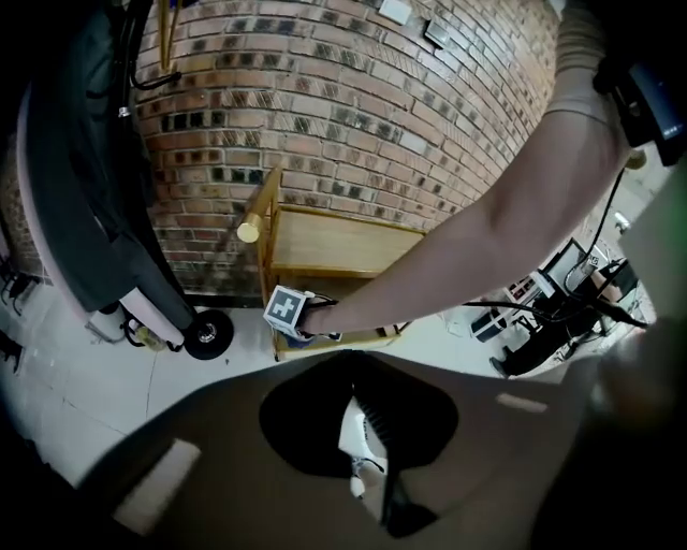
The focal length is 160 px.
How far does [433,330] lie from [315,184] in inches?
50.02

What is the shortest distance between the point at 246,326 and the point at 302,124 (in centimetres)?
96.2

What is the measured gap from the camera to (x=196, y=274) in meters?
0.644

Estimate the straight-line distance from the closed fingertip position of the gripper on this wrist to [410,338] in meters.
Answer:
1.121

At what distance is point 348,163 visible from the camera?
0.498 meters

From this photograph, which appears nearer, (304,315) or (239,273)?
(304,315)

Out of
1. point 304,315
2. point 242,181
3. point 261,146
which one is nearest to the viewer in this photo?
point 304,315

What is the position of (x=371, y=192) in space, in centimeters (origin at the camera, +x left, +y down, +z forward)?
(-9.9, -31.1, 59.6)

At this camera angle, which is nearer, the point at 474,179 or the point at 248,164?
the point at 248,164

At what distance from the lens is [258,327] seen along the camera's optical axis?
0.826 m

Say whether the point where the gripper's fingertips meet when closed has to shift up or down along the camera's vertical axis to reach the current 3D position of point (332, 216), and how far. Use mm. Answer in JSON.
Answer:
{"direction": "up", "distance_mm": 251}

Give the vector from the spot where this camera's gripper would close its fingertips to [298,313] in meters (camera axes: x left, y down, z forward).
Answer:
(0.093, 0.020, 0.168)

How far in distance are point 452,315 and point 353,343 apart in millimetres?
1003

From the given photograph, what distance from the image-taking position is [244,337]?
0.759 m

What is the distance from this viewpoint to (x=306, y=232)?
1.498 ft

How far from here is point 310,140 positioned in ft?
1.370

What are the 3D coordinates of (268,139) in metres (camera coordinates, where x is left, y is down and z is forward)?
(0.235, -0.402, 0.382)

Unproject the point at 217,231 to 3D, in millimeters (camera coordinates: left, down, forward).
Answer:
(516, -163, 540)

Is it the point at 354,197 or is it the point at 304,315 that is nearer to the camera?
the point at 304,315

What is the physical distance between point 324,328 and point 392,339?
72.5cm

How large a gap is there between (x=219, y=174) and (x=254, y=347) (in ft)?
2.618

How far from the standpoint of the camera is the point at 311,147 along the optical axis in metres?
0.435

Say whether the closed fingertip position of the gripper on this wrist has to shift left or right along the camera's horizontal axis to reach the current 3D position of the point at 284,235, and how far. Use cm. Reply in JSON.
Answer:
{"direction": "left", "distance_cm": 17.4}

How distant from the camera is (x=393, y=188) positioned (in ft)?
1.968

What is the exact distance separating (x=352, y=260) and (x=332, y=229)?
0.149 meters

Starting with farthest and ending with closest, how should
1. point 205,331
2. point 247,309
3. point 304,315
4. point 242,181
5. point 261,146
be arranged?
point 247,309
point 205,331
point 242,181
point 261,146
point 304,315

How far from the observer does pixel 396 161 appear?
52.1cm
